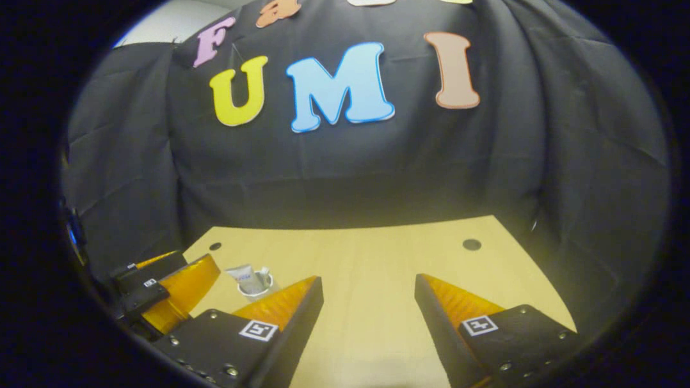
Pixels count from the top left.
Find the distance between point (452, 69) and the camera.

around 447 mm

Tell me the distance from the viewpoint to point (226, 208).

around 852 mm

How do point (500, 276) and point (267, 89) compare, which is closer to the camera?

point (500, 276)

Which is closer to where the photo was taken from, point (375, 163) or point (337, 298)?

point (337, 298)

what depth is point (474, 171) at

around 557 mm

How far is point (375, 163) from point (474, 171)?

around 324 mm

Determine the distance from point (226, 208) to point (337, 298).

around 727 mm

